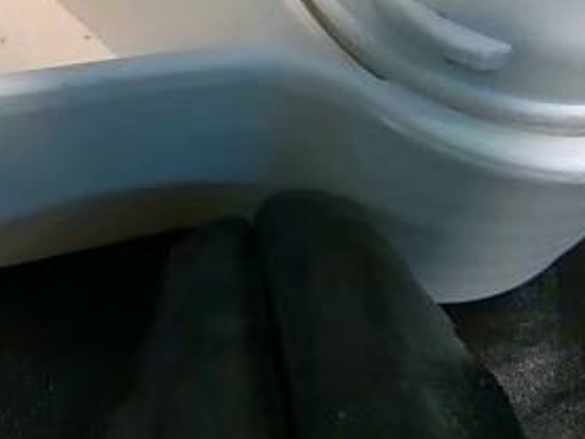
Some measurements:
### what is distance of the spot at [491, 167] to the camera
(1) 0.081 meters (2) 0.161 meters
1

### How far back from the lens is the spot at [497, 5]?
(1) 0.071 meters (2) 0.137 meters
1

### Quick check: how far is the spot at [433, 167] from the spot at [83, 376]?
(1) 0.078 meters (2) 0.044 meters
2

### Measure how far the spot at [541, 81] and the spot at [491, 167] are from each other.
0.010 meters

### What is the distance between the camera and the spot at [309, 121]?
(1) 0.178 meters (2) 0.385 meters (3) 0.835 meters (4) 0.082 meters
4

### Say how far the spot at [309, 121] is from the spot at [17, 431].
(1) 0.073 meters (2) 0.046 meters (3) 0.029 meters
2

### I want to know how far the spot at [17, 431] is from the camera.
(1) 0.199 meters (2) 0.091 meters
2

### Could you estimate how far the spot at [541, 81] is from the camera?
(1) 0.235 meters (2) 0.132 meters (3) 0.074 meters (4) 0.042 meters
3

